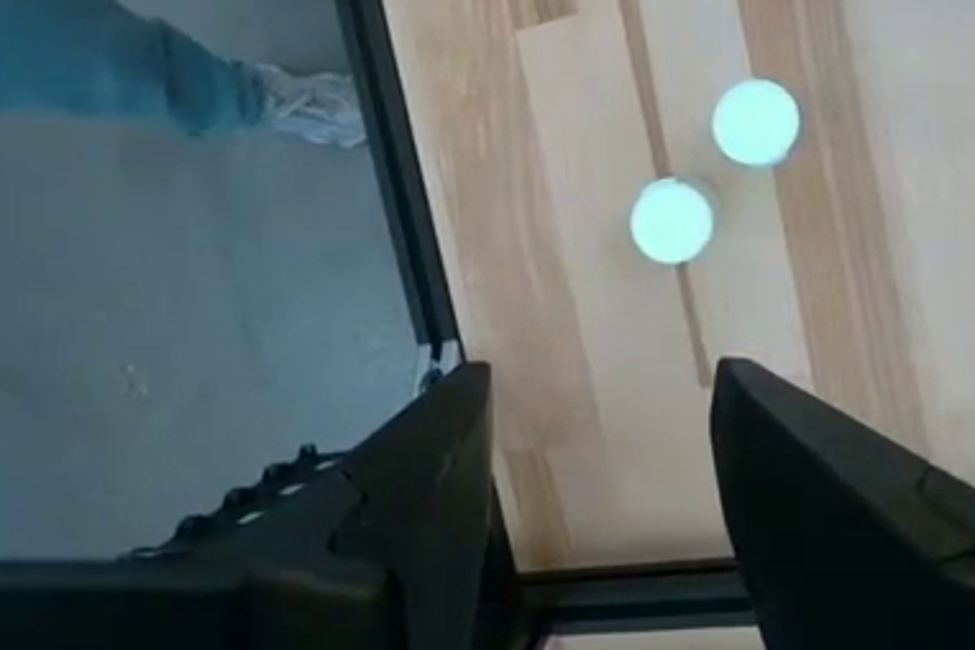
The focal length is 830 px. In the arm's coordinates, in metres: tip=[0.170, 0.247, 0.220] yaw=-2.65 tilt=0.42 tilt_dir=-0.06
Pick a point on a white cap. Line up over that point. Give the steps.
White cap: pixel (674, 216)
Spot straight below the gripper: (760, 226)
Error right in the image ≈ -0.023 m
Error up in the image ≈ 0.009 m
Image right, in the arm's axes = (cos(yaw), sin(yaw)) = (cos(-2.65), sin(-2.65)) = (-0.882, -0.472)
Image up, in the arm's axes = (-sin(yaw), cos(yaw)) = (0.472, -0.882)
Move = error right × image right + error up × image up = -0.023 × (-0.882, -0.472) + 0.009 × (0.472, -0.882) = (0.025, 0.003) m
New position = tip + move = (0.170, 0.247) + (0.025, 0.003) = (0.195, 0.250) m
Length of the move = √(0.025² + 0.003²) = 0.025 m
Lined up before moving (within 0.02 m)? 0.025 ≥ 0.02, so no
